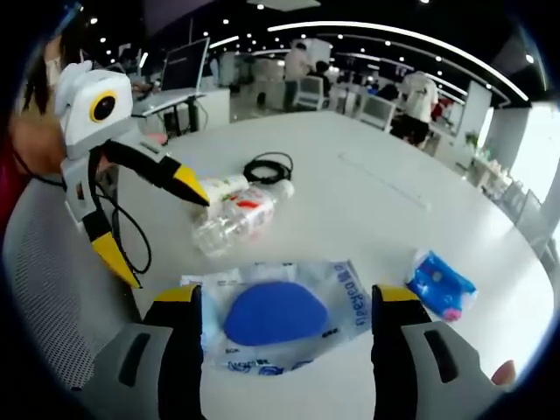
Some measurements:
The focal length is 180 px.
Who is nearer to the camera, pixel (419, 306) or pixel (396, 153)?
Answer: pixel (419, 306)
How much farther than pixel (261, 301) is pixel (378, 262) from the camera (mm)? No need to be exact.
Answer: 66 mm
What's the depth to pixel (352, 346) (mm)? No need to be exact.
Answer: 157 mm
